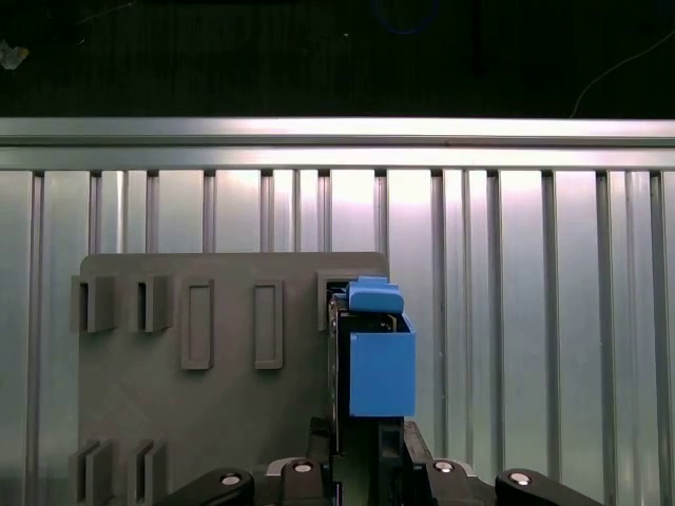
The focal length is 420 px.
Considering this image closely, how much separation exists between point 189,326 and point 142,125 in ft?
0.464

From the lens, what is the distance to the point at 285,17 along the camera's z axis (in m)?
1.114

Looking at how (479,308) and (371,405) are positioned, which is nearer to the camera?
(371,405)

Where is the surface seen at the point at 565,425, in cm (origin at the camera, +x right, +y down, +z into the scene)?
(16.0, 11.8, 29.0)

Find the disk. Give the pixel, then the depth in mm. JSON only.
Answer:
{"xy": [380, 364], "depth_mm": 125}

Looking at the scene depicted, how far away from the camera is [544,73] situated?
3.717ft

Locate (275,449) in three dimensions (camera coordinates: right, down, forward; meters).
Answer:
(-0.041, 0.127, 0.276)

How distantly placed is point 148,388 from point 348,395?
0.653 ft

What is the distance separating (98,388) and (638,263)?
0.384m

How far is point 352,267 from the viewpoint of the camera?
27.9cm

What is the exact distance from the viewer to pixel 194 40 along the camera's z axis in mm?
1104

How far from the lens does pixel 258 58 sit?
1107 mm

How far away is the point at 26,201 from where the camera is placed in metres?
0.281

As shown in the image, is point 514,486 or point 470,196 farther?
point 470,196

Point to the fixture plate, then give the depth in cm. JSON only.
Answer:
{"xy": [212, 401], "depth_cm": 27.5}

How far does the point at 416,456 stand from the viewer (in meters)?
0.115

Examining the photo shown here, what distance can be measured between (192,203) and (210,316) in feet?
0.258

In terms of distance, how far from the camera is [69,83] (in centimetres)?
109.0

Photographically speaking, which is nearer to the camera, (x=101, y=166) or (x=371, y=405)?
(x=371, y=405)
